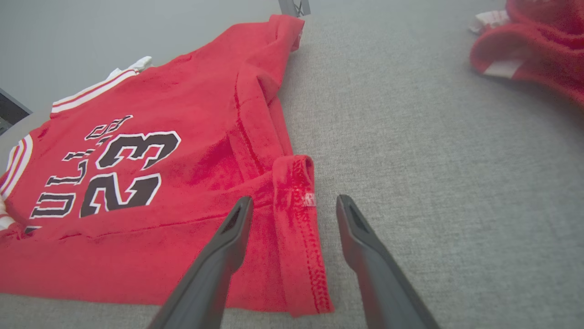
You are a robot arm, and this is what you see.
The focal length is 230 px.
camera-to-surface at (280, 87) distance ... 19.0 cm
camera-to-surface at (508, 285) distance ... 8.8 cm
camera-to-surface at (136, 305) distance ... 13.1 cm
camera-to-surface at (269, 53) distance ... 18.0 cm
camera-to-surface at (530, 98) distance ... 12.5 cm
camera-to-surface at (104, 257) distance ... 14.5 cm
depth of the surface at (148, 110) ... 23.4 cm
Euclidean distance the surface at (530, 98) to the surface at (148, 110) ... 31.2 cm
